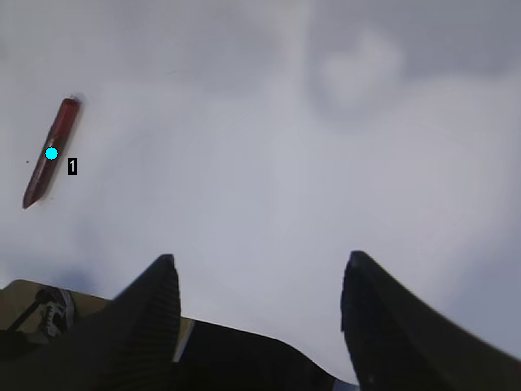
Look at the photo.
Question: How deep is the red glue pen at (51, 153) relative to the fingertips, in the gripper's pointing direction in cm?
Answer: 23.1 cm

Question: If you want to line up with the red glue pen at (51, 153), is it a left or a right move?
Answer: Left

